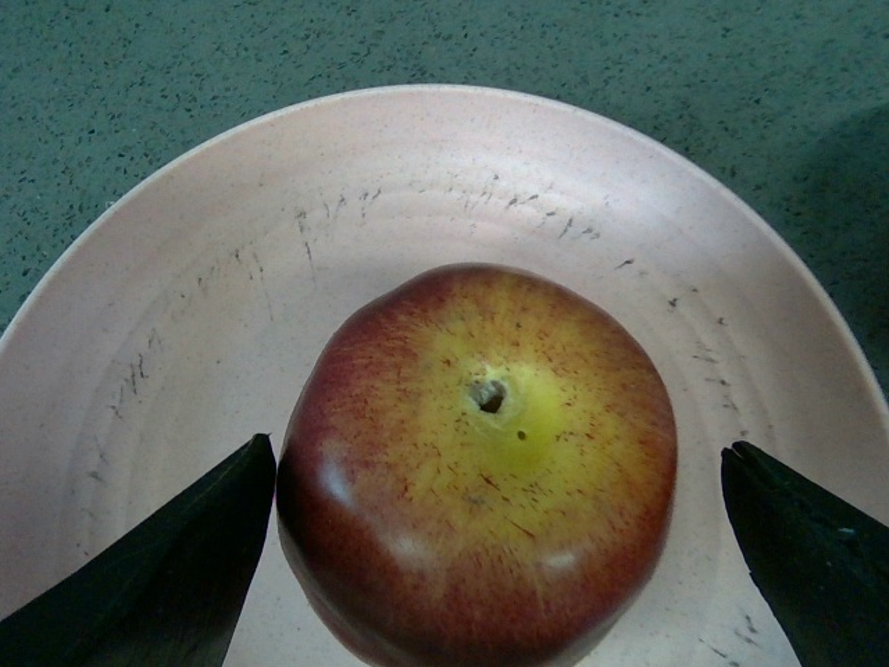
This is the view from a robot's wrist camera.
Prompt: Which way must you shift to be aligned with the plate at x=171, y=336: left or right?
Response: Left.

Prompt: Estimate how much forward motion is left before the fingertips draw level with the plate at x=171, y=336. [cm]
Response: 6.7 cm.

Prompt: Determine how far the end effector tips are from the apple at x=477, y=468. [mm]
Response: 21 mm.

